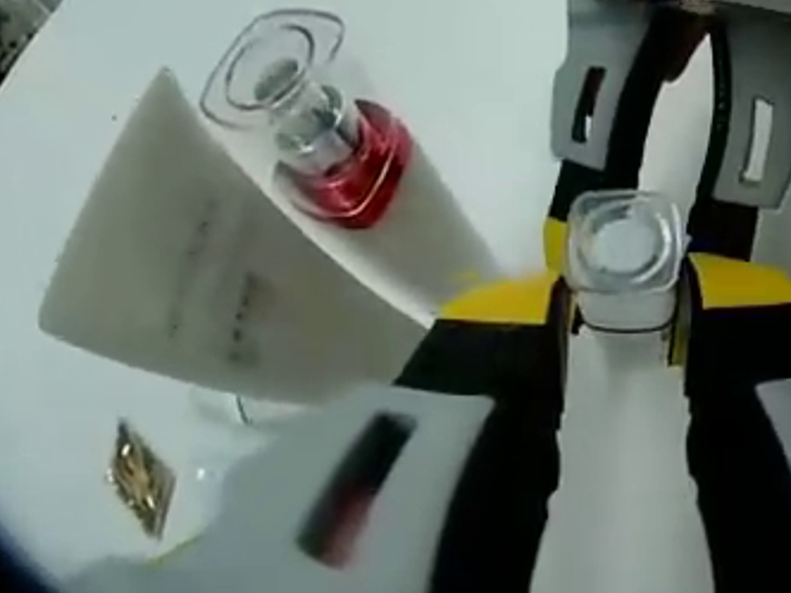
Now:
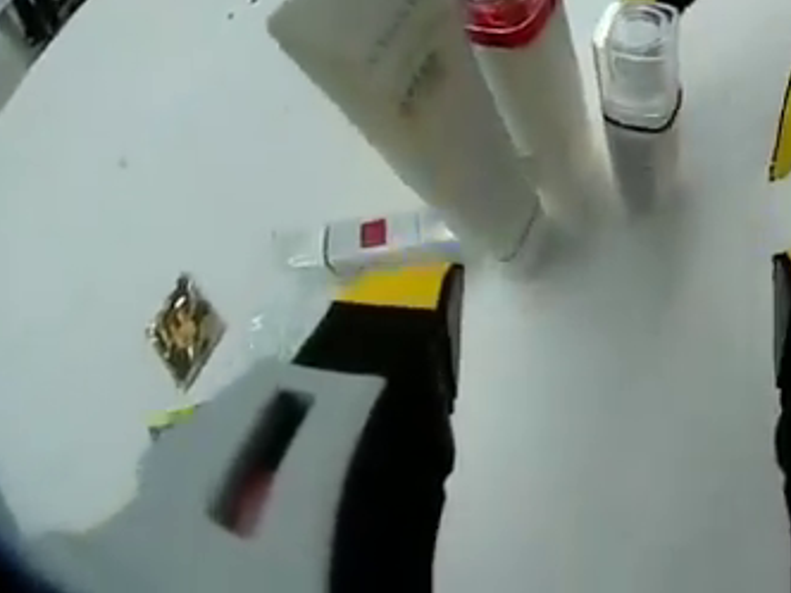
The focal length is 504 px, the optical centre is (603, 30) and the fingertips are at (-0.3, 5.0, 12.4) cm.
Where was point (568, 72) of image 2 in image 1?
[452, 227]
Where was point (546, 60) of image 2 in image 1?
[418, 223]
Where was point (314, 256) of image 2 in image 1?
[233, 413]
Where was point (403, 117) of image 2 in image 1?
[237, 367]
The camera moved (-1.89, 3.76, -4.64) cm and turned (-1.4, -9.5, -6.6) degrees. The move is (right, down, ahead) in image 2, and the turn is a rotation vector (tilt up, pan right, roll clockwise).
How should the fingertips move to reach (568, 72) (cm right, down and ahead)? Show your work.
Same point in image 1: (452, 227)
Lens distortion: too large to triangulate
Depth by eye: about 21.1 cm
Right of the camera = (x - centre x) * depth / focal length = (568 - 603) * 21.1 / 504 = -1.5 cm
Down from the camera = (y - centre y) * depth / focal length = (72 - 30) * 21.1 / 504 = 1.8 cm
Offset = (right, down, depth) - fingertips = (-1.5, 1.8, 21.1) - (-0.3, 5.0, 12.4) = (-1.2, -3.2, 8.7) cm
Would the fingertips close on that exact spot? no
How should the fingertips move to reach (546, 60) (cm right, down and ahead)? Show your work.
Same point in image 1: (418, 223)
Lens distortion: too large to triangulate
Depth by eye: about 19.2 cm
Right of the camera = (x - centre x) * depth / focal length = (546 - 603) * 19.2 / 504 = -2.2 cm
Down from the camera = (y - centre y) * depth / focal length = (60 - 30) * 19.2 / 504 = 1.1 cm
Offset = (right, down, depth) - fingertips = (-2.2, 1.1, 19.2) - (-0.3, 5.0, 12.4) = (-1.9, -3.9, 6.8) cm
Would the fingertips close on that exact spot? no
